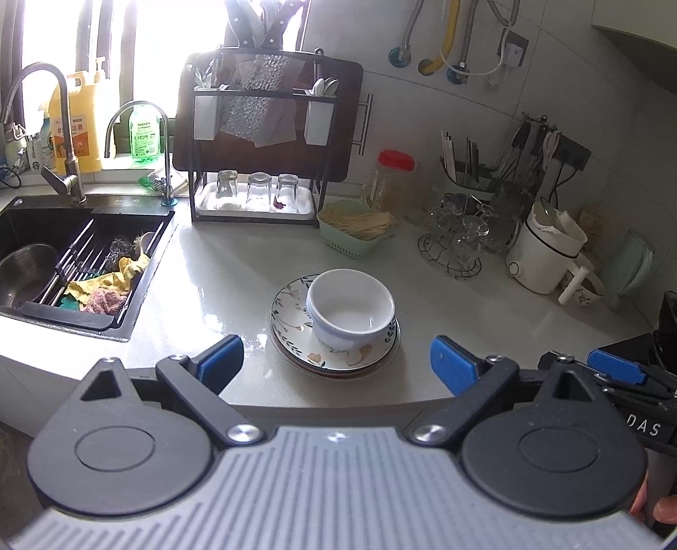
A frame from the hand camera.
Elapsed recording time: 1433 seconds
1. Is point (x=107, y=325) out past 71 centimetres from the camera? (yes/no)
No.
2. Looking at this photo, what's the depth of point (x=492, y=118)? Round it. Spell it out.
Seventy-five centimetres.
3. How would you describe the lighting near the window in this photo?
The window area is very bright and overexposed.
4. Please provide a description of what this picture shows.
The picture shows a kitchen counter with a bowl resting on stacked plates in the centre, a sink to the left, various utensils and glassware towards the back, and parts of robotic equipment in the foreground.
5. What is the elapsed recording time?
The elapsed recording time is 1433 seconds.
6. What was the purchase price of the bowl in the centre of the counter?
The purchase price of the bowl cannot be determined from the photo.
